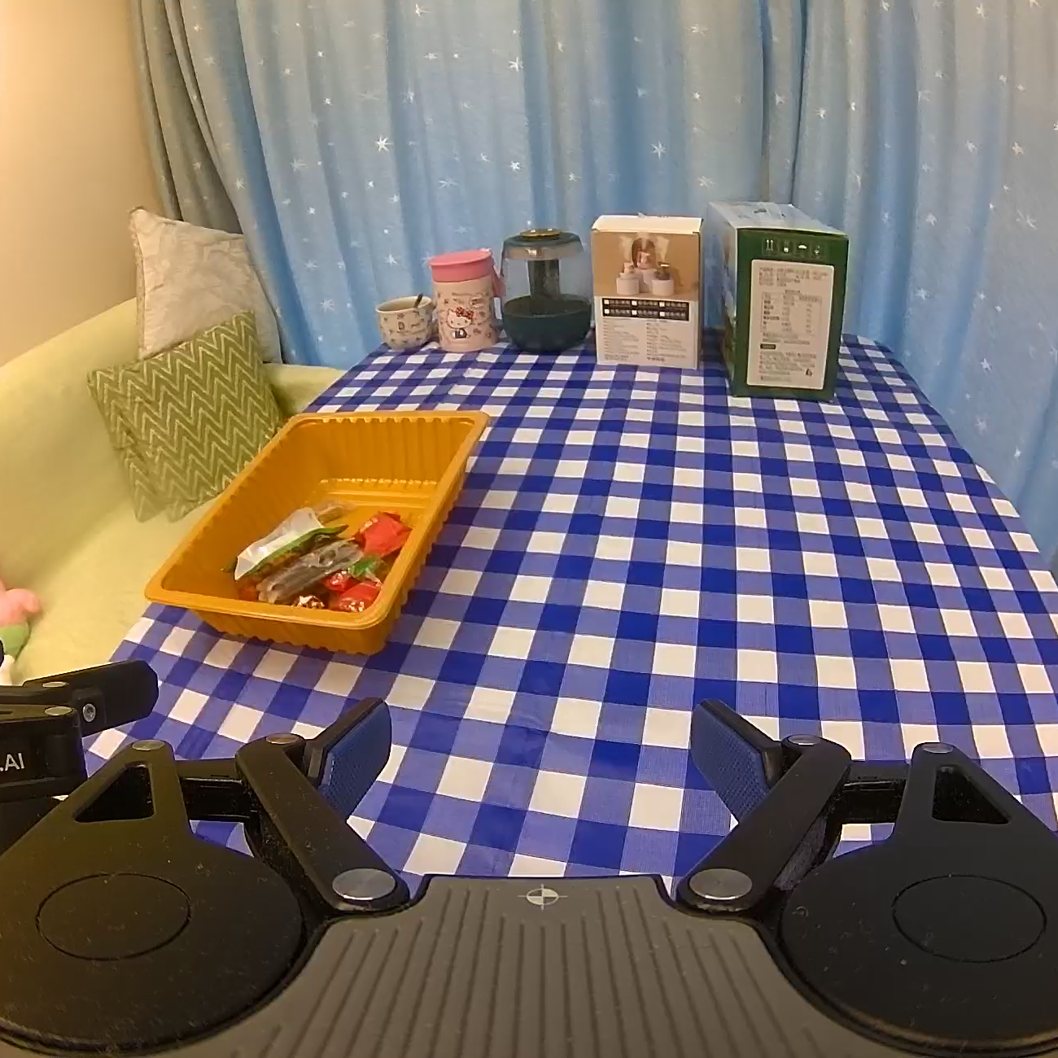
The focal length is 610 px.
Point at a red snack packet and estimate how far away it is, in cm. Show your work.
Pixel: (382, 534)
Opposite edges: (364, 553), (398, 518)
Span in the image = sqrt((398 - 364)^2 + (553 - 518)^2) = 49 px
Actual span ≈ 4.0 cm
Distance = focal length * actual span / span in the image = 610 * 4.0 / 49 = 49.8 cm
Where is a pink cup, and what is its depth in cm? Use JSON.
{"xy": [468, 284], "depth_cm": 78.2}
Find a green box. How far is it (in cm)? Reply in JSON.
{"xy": [776, 266], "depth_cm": 55.3}
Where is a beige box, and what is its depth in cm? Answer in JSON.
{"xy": [644, 259], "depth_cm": 65.8}
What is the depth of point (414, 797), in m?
0.33
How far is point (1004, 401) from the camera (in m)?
0.77
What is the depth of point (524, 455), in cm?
59.6
